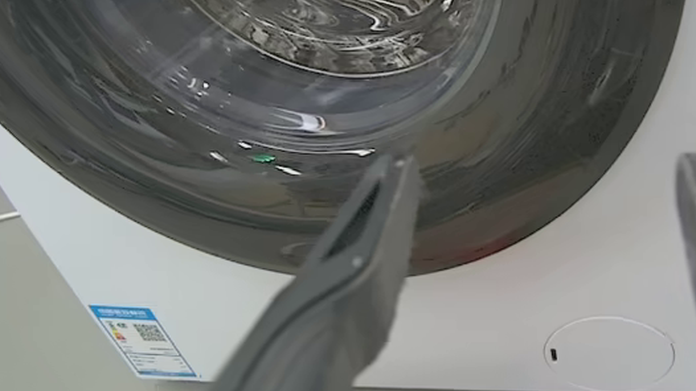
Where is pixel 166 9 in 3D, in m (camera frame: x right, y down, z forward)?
(-0.127, -0.134, 0.508)

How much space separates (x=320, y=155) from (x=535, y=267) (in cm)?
18.9

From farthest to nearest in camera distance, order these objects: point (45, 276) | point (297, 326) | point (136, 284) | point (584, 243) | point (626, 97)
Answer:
point (45, 276) > point (136, 284) > point (584, 243) > point (626, 97) > point (297, 326)

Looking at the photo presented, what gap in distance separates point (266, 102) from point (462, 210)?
0.552ft

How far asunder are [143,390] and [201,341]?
0.16 metres

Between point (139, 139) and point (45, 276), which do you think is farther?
point (45, 276)

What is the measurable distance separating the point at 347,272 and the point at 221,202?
0.45 meters

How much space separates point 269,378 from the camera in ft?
0.27

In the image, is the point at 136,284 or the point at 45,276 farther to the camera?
the point at 45,276

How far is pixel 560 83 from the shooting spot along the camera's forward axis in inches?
14.53

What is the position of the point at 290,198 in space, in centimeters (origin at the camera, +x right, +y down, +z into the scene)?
(-4.0, 0.1, 51.1)

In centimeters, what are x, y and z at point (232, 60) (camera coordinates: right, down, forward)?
(-8.3, -10.2, 51.8)

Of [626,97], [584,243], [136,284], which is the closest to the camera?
[626,97]

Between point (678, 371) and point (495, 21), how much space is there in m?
0.38

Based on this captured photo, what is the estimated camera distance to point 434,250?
47.5cm

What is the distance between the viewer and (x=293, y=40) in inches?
19.86

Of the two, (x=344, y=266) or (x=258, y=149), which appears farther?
(x=258, y=149)

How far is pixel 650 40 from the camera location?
31.8 centimetres

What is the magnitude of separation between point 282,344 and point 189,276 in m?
0.58

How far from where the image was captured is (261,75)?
516 millimetres

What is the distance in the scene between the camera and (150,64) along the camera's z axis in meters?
0.51

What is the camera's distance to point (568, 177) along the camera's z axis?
0.40m

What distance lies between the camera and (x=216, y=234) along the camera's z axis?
0.55m
